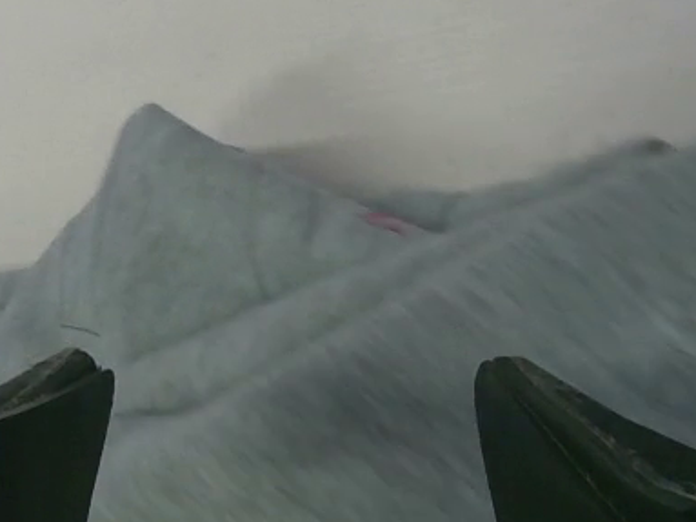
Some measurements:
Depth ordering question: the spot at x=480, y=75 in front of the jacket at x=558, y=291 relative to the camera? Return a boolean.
False
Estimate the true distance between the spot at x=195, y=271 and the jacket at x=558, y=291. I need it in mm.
Around 132 mm.
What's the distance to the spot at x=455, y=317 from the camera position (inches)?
Approximately 9.6 in.
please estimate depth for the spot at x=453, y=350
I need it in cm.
About 24.2 cm from the camera.
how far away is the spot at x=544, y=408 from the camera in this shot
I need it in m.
0.114 m or so.
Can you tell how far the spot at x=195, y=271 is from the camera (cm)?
Maybe 29.4 cm.
